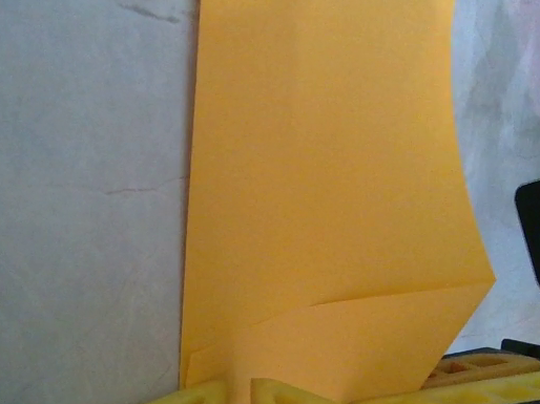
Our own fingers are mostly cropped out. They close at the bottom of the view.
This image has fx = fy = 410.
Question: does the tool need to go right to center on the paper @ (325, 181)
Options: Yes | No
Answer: Yes

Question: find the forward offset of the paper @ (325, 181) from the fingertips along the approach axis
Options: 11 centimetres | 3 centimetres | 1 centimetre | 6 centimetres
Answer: 3 centimetres

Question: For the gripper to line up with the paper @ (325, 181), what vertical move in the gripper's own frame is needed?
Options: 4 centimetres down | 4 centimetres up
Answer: 4 centimetres up

